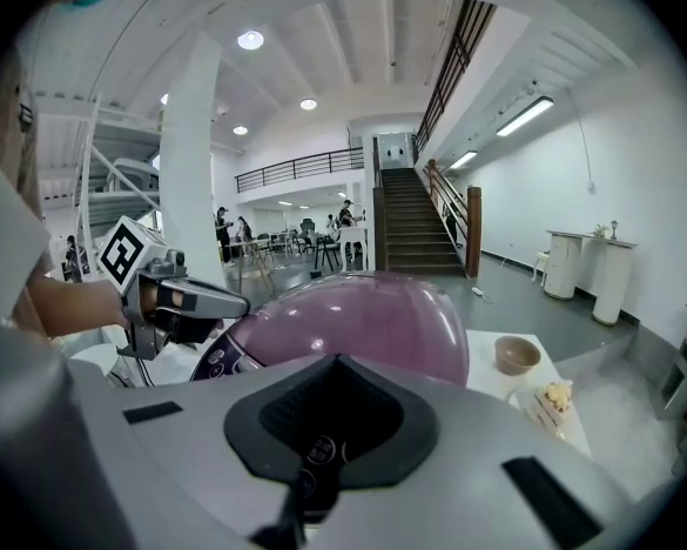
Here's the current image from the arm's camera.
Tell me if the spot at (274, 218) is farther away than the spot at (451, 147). yes
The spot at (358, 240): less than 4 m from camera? yes
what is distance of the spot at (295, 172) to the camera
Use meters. 6.2
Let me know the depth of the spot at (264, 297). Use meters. 2.3
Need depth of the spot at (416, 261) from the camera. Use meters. 2.8
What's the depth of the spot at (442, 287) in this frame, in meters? 2.1
